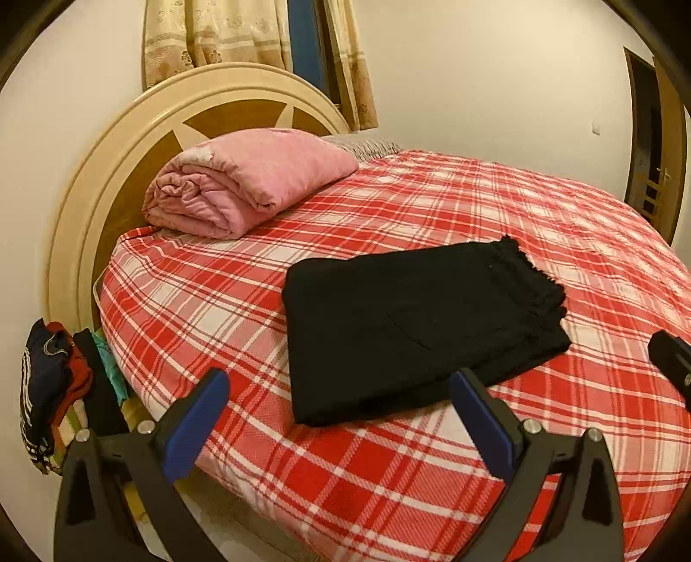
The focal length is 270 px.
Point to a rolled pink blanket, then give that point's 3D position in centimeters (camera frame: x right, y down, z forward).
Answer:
[246, 182], at (-17.6, -21.7, 45.7)

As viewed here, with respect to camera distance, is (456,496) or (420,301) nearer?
(456,496)

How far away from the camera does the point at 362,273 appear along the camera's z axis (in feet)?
0.992

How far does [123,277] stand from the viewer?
435 mm

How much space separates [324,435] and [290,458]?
0.038 m

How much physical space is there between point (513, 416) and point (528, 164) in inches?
88.80

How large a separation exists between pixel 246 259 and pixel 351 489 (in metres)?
0.386

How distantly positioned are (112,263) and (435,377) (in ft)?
2.308

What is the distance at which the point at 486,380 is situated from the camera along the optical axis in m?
0.205

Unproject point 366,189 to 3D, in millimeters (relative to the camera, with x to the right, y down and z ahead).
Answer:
(81, -294, 692)

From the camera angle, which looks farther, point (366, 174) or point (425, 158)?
point (425, 158)

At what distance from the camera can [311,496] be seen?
17.6cm

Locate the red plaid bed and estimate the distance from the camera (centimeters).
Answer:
[540, 208], 57.4 centimeters

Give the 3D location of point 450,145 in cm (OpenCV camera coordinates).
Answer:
(82.5, -109.4, 157.9)

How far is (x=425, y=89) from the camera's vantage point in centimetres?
138.2

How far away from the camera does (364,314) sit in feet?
0.844

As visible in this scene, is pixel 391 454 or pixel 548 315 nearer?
pixel 391 454

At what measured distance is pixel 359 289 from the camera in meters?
0.284

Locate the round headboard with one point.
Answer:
(87, 208)

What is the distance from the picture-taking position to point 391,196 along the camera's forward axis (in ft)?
2.105
